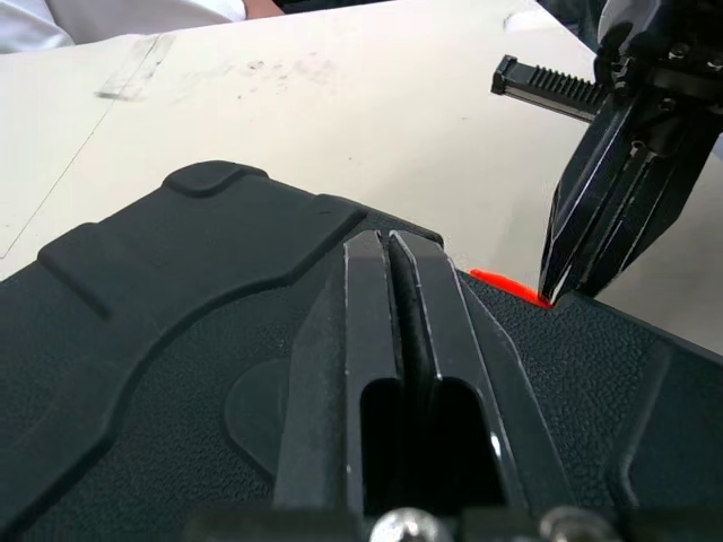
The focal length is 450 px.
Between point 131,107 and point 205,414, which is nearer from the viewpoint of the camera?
point 205,414

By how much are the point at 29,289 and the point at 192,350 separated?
71 mm

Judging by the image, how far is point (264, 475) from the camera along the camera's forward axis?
0.085 m

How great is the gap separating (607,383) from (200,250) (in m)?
0.116

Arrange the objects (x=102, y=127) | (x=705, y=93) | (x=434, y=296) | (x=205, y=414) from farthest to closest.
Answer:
(x=102, y=127) → (x=705, y=93) → (x=205, y=414) → (x=434, y=296)

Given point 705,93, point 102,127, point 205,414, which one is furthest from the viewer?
point 102,127

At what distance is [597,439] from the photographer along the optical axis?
0.288ft

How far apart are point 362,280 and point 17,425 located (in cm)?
10.2

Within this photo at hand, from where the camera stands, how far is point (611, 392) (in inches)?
3.71

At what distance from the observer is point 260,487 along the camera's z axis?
83mm

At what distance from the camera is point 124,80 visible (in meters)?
0.622

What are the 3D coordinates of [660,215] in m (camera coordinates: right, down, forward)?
(0.096, -0.018, 0.141)

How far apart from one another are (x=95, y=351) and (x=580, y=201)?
0.153m

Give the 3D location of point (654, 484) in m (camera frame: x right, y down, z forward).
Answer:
(0.055, 0.040, 0.082)

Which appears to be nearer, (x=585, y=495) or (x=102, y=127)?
(x=585, y=495)

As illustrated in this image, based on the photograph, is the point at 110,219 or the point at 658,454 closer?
the point at 658,454

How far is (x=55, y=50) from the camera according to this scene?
0.618 m

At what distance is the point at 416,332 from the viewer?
0.208 ft

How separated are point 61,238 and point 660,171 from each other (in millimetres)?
206

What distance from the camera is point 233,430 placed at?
92mm

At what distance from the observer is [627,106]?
0.147 m

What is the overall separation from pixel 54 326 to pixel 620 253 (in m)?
0.173

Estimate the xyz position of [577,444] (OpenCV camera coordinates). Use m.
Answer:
(0.043, 0.034, 0.087)
